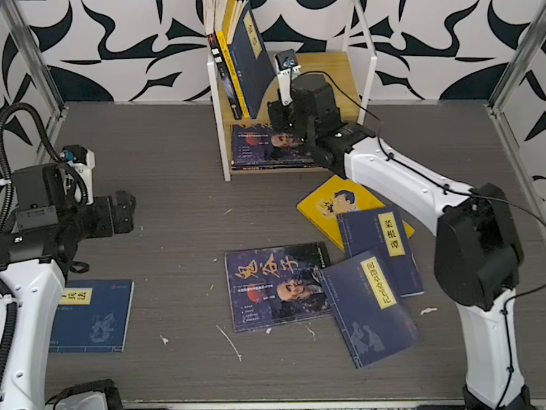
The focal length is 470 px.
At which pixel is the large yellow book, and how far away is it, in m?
(227, 8), 0.817 m
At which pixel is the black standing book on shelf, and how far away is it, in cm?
(209, 16), 79.9 cm
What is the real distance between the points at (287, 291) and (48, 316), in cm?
49.2
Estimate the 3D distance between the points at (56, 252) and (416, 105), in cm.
101.8
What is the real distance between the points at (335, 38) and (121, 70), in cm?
55.1
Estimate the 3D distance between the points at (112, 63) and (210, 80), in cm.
47.1
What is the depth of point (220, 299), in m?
0.905
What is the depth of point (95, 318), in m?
0.870
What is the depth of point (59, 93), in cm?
126.2
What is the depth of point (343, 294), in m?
0.882
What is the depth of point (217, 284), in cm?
92.3
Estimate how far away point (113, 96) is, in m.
1.278
